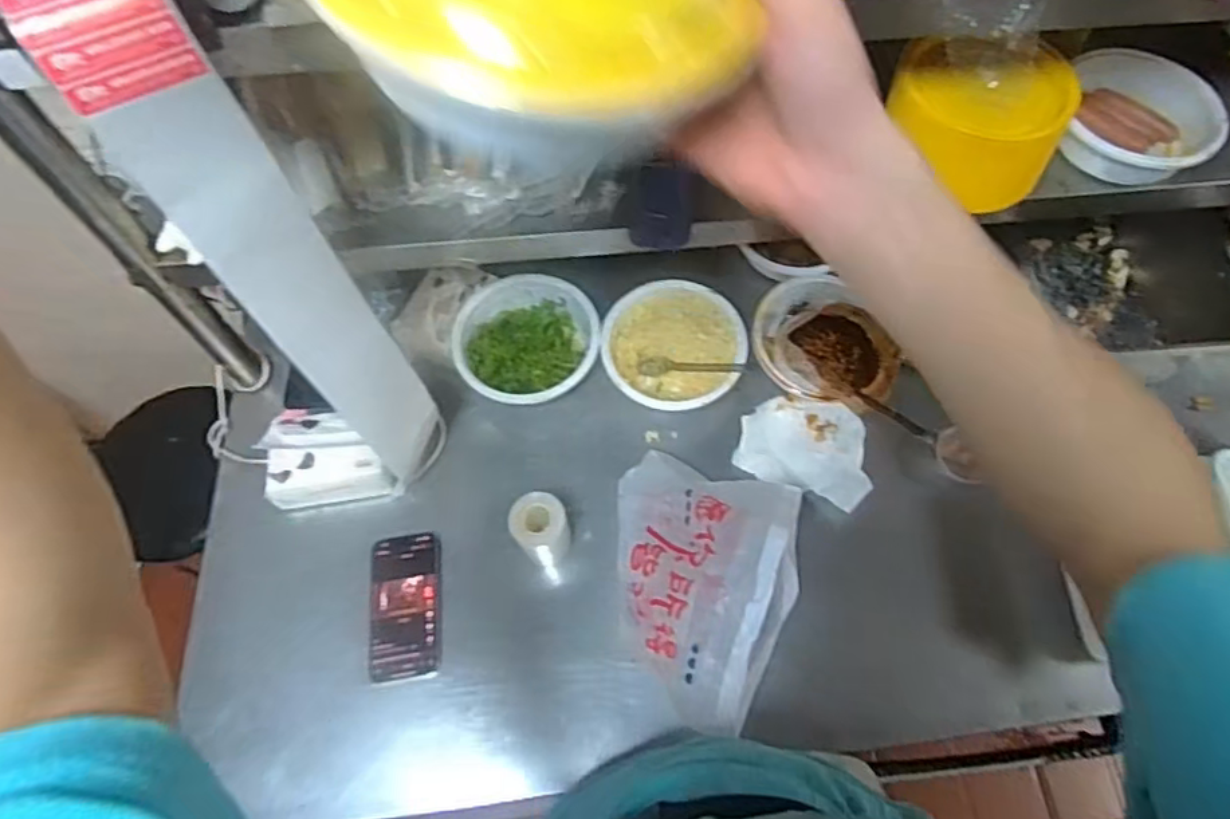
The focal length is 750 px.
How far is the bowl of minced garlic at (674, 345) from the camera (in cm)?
91.5
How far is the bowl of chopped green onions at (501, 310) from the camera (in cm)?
91.5
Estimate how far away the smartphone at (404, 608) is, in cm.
78.4
